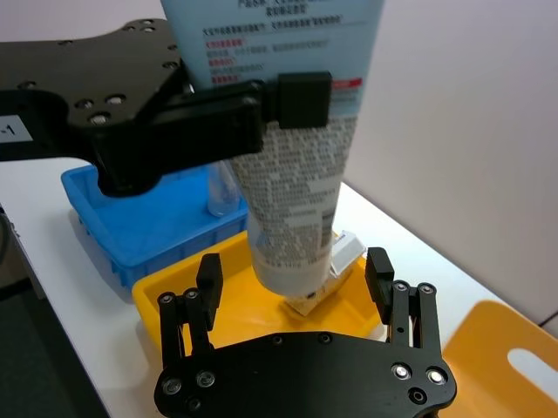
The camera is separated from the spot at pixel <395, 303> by 13.4 cm.
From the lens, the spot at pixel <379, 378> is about 9.2 cm away.
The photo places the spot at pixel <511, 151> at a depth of 43.5 cm.
